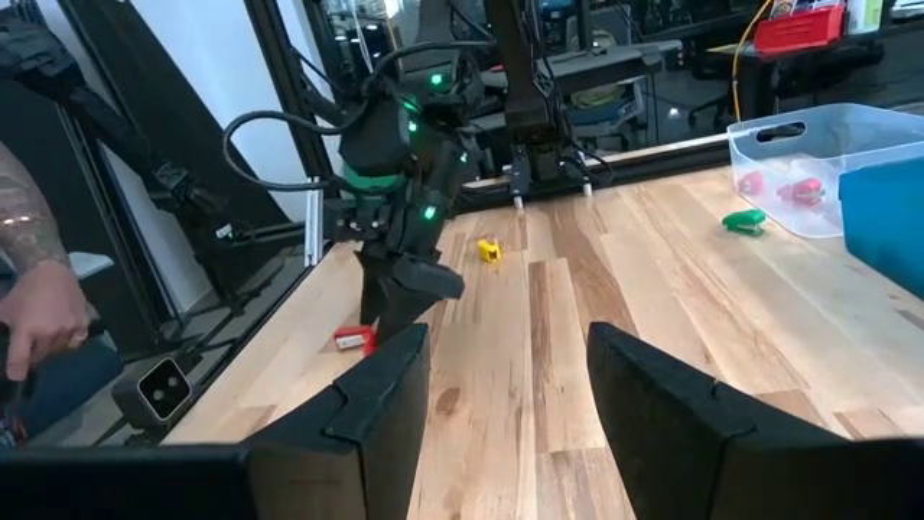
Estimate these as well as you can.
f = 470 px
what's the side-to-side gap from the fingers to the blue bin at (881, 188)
30.2 centimetres right
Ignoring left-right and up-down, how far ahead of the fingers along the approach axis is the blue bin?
25.9 centimetres
